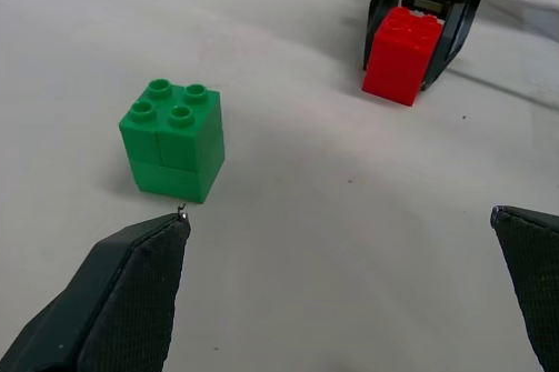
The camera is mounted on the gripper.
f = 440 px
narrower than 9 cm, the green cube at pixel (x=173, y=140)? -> yes
